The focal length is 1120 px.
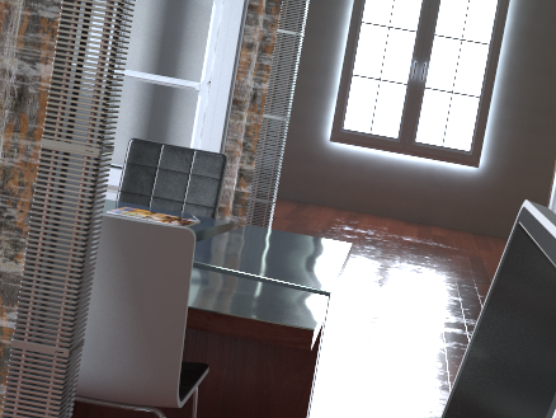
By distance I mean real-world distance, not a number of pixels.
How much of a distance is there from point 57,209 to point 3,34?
0.35 m

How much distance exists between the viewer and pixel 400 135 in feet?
38.1

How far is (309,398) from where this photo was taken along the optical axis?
3369 millimetres

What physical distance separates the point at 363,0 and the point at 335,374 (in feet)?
23.2

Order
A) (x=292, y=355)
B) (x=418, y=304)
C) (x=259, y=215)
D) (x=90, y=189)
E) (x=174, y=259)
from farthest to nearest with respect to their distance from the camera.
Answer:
(x=418, y=304) > (x=259, y=215) > (x=292, y=355) > (x=174, y=259) > (x=90, y=189)

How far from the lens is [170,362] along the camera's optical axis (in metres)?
2.66

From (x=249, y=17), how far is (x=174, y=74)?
0.62m

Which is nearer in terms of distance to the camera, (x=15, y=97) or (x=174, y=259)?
(x=15, y=97)

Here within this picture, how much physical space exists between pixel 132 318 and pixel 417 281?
18.2 ft

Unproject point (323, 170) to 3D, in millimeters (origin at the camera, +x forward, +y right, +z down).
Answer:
(11874, 480, -403)

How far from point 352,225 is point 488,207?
1.87 m

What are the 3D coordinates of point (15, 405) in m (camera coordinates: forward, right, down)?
(2.24, -0.51, 0.38)

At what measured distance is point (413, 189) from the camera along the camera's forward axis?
11.8 metres

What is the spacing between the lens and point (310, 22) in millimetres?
11740

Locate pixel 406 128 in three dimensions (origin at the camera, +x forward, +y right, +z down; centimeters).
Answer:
(1160, 134, -83)

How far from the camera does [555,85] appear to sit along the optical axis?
11490 millimetres

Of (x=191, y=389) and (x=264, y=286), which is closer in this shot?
(x=191, y=389)

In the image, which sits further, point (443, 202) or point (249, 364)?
point (443, 202)

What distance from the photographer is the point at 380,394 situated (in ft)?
16.0

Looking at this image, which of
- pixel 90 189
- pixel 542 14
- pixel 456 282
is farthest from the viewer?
pixel 542 14

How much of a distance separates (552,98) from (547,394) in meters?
11.3

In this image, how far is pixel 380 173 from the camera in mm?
11804

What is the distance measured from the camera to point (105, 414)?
3566 mm
